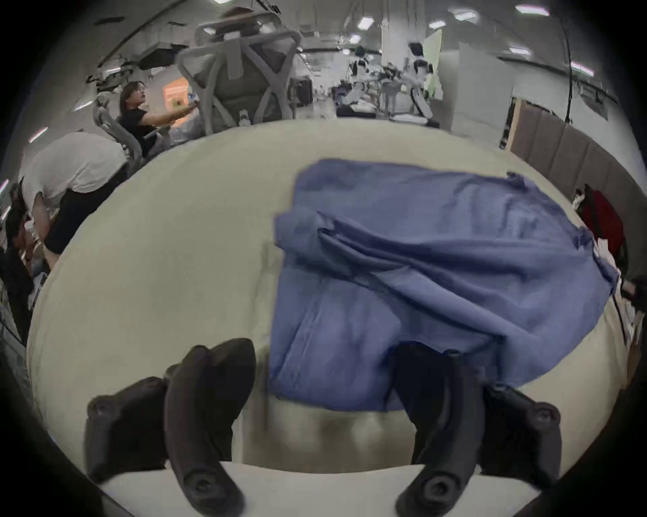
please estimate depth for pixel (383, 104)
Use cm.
256.0
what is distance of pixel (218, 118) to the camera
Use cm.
66.5
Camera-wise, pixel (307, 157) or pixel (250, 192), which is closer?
pixel (250, 192)
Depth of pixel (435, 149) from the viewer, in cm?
38.2
